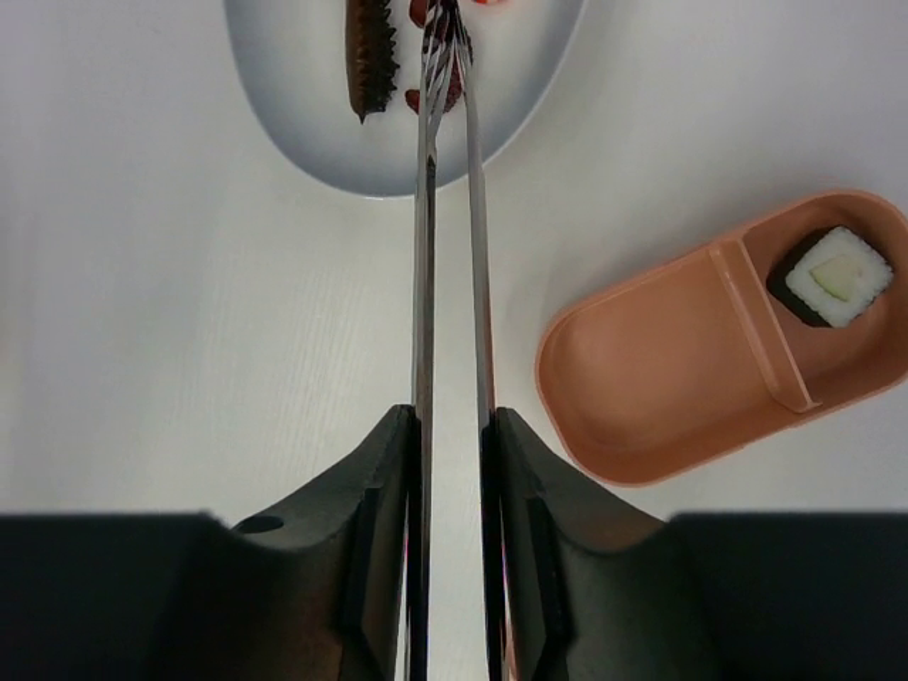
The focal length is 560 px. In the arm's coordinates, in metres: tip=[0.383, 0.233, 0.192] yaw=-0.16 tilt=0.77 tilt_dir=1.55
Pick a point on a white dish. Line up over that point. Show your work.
White dish: at (288, 41)
Going straight down, the gripper lands at: (499, 345)
Offset right in the picture ≈ -0.114 m
Offset up in the picture ≈ 0.169 m
Picture right, in the arm's axes = (cos(yaw), sin(yaw)) = (cos(-0.16), sin(-0.16)) = (0.987, -0.159)
Picture up, in the arm's axes = (-sin(yaw), cos(yaw)) = (0.159, 0.987)
Move = offset right × picture right + offset up × picture up = -0.114 × (0.987, -0.159) + 0.169 × (0.159, 0.987) = (-0.086, 0.185) m
Target = tip + move = (0.383, 0.233) + (-0.086, 0.185) = (0.297, 0.418) m
Length of the move = √((-0.086)² + 0.185²) = 0.204 m
Lined up before moving (within 0.02 m)? 0.204 ≥ 0.02, so no
